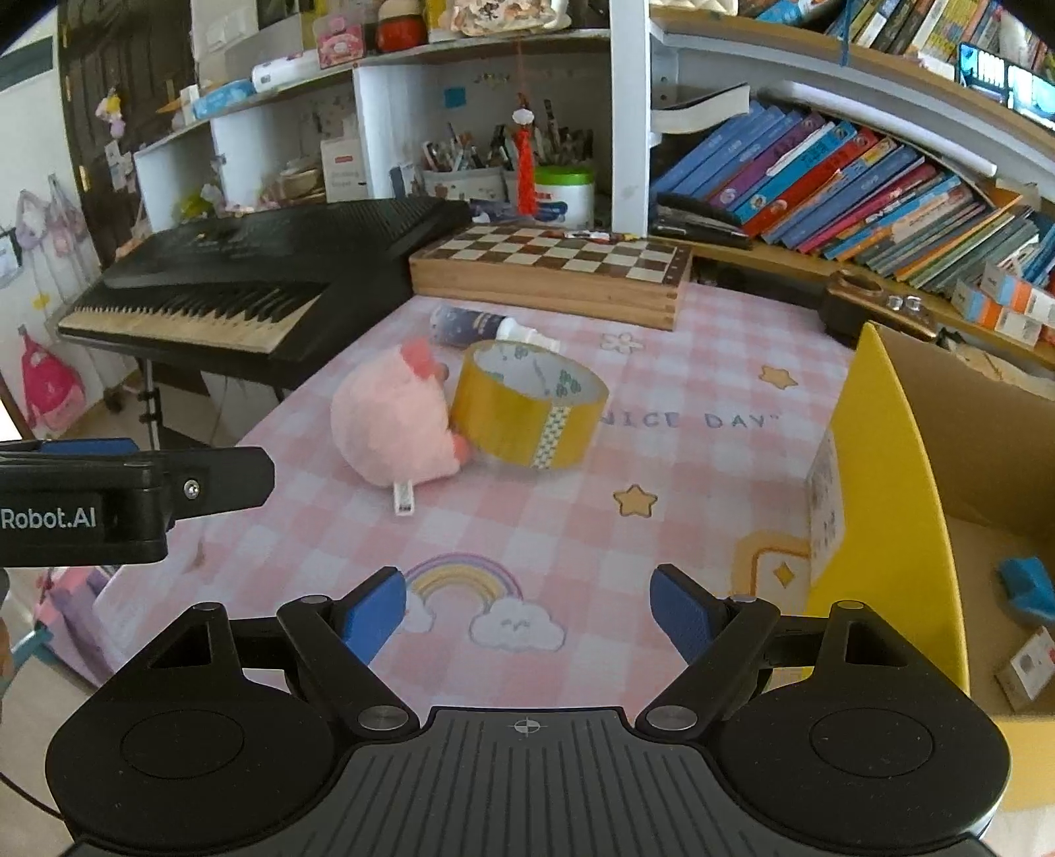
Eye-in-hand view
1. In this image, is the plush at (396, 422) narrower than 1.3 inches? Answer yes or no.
no
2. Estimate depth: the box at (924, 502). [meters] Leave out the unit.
0.123
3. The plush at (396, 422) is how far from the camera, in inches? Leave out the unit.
10.1
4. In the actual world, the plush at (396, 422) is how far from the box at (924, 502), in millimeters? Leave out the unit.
242
